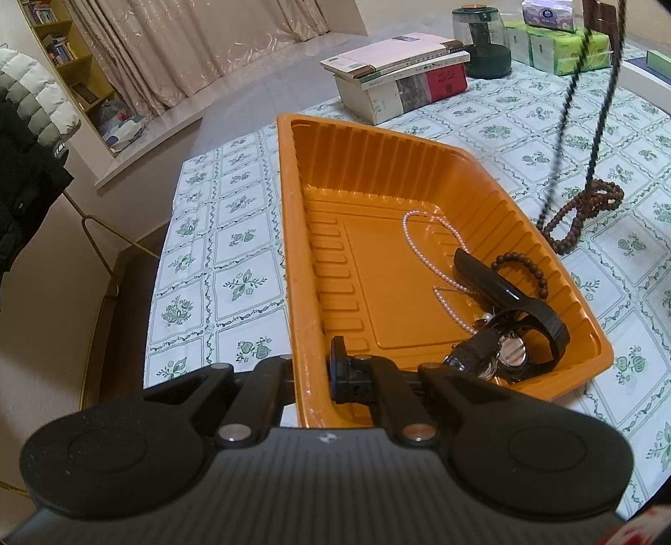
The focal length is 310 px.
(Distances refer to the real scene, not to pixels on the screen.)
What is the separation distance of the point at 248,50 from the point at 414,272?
76.69 inches

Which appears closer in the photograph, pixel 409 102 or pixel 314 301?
pixel 314 301

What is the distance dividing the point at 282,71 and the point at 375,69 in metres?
0.759

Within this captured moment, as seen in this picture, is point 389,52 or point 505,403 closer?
point 505,403

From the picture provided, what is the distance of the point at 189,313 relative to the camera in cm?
33.7

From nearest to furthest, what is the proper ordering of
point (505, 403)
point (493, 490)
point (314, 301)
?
1. point (493, 490)
2. point (505, 403)
3. point (314, 301)

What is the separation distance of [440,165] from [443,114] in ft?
0.751

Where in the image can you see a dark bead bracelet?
(528, 264)

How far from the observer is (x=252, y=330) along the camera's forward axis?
0.299 m

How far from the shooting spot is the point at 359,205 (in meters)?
0.283

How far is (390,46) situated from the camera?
1.565 feet

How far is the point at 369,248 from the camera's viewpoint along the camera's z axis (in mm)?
249

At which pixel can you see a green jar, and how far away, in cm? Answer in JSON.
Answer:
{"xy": [483, 41], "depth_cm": 45.8}

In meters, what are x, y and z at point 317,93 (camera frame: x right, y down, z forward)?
(-0.043, -0.439, 0.683)

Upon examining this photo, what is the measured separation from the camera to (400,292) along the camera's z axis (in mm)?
227

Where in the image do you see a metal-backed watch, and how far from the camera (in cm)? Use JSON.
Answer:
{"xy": [511, 353], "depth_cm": 17.9}

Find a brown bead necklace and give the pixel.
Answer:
(587, 207)

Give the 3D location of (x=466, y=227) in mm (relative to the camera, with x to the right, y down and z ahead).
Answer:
(125, -42, 279)

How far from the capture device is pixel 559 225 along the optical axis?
0.258 metres

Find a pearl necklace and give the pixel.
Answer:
(424, 247)

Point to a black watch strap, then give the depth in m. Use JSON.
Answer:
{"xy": [505, 298], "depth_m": 0.203}

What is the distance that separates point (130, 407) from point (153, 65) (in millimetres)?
2098

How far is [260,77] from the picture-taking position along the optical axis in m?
1.041
